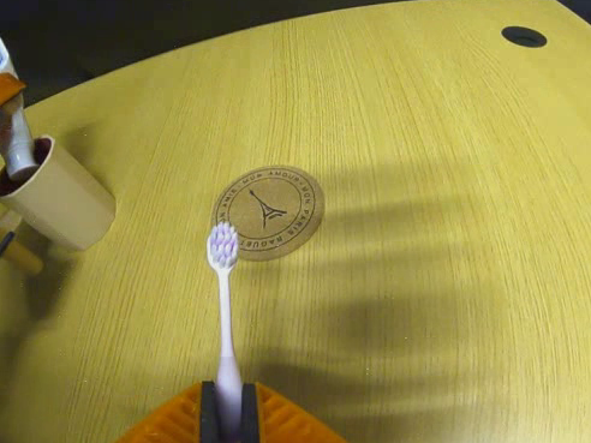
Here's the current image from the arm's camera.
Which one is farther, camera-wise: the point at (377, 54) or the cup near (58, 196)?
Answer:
the point at (377, 54)
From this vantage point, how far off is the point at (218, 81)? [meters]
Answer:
0.437m
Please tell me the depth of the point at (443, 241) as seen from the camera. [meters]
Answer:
0.248m
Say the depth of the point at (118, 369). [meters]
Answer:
0.245m
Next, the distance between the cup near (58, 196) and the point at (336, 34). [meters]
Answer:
0.384m
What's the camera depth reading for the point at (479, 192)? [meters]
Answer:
0.262m
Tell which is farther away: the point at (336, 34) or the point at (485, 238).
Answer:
the point at (336, 34)
